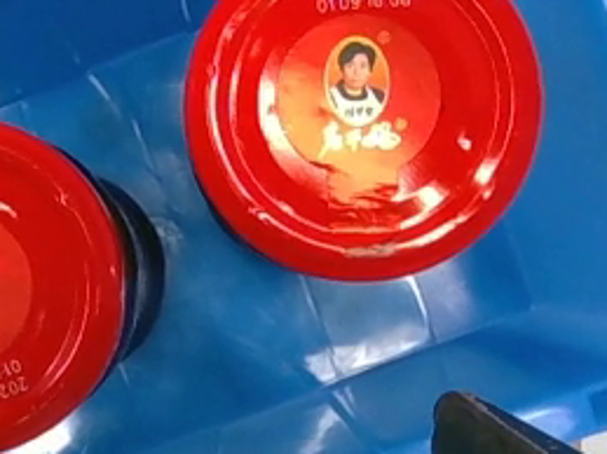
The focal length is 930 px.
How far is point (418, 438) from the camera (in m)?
0.200
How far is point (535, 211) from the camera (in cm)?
26.3
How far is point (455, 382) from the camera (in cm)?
24.0
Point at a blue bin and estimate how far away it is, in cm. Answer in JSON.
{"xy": [45, 3], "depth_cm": 23.1}
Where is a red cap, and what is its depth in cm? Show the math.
Position in the image: (362, 108)
Edge pixels: (186, 104), (540, 104)
Span in pixels = 540 - 186 = 354 px
Actual span ≈ 6.4 cm
Depth = focal length × actual span / span in pixels = 930 × 6.4 / 354 = 16.8 cm
